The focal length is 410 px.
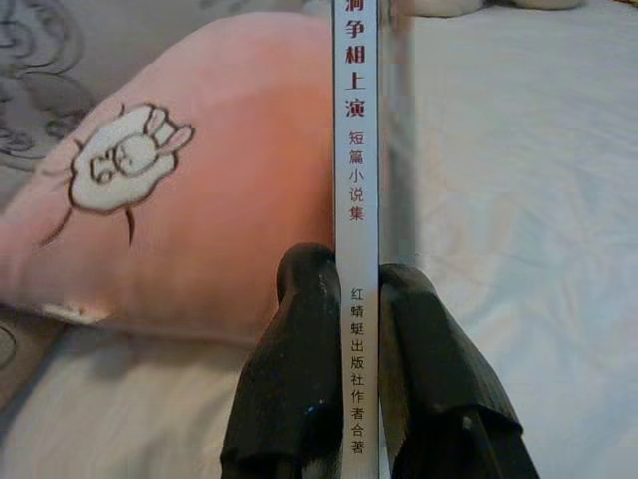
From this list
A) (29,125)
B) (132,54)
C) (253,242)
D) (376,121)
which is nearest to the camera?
(376,121)

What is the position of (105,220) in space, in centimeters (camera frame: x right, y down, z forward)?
(-11.2, -1.1, 20.7)

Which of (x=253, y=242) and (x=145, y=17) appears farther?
(x=145, y=17)

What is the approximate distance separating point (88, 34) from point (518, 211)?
0.409 m

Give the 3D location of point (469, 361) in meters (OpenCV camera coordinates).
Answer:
(0.023, 0.019, 0.064)

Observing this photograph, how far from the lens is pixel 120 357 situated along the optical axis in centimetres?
26.3

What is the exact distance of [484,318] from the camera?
0.913 feet

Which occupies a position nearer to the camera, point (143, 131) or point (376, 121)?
point (376, 121)

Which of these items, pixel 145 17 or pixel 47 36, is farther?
pixel 145 17

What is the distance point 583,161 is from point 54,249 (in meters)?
0.484

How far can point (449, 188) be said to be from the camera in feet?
1.321

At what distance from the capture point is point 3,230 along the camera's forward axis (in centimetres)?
21.4

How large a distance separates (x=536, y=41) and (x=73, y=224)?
2.846ft

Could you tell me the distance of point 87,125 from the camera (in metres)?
0.252

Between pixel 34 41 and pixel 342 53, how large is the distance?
1.086ft

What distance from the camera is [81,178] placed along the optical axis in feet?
0.724

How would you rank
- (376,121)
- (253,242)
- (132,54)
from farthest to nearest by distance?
(132,54) → (253,242) → (376,121)

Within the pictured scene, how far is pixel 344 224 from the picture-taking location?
0.084 metres

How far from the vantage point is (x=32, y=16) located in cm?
30.2

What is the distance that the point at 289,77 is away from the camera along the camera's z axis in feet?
0.904

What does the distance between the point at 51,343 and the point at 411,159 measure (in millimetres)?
368

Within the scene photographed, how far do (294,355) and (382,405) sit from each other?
1.29 inches

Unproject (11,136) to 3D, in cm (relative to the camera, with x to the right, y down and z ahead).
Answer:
(-21.7, -7.3, 28.1)
